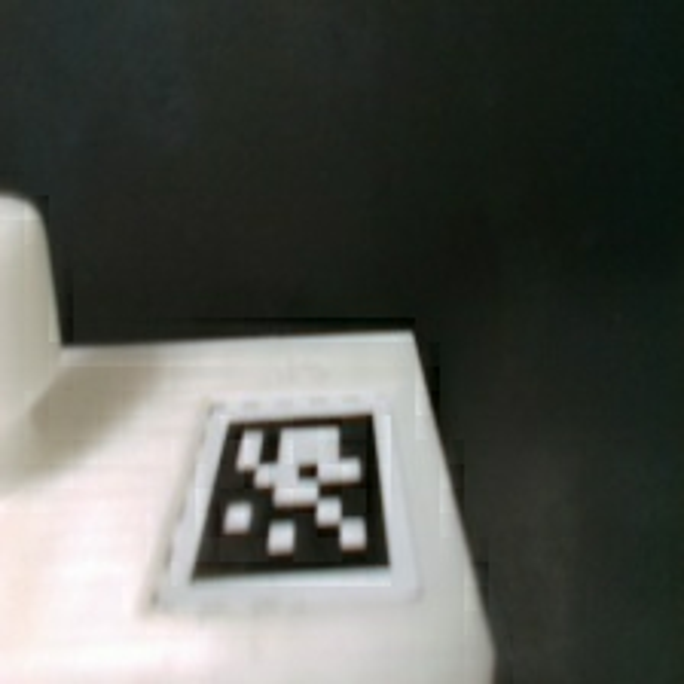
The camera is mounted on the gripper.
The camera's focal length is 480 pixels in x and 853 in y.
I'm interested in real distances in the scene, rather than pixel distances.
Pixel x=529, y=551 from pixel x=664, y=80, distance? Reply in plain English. About 0.057 m.
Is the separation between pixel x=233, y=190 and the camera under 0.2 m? yes
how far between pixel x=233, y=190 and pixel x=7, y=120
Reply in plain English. Just about 0.041 m.
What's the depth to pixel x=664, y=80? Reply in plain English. Roughly 0.088 m.
